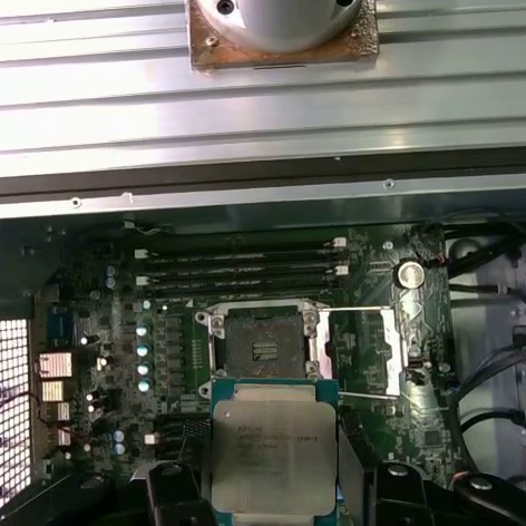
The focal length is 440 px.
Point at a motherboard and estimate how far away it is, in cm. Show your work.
Position in the image: (151, 317)
Endpoints: (38, 363), (452, 354)
Size in the image = sqrt((452 - 38)**2 + (363 - 354)**2) = 414 px
Actual size ~ 30.0 cm
Distance from the camera = focal length * actual size / size in the image = 440 * 30.0 / 414 = 31.9 cm
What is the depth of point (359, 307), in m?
0.336
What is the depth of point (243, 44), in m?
0.358
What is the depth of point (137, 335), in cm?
33.7
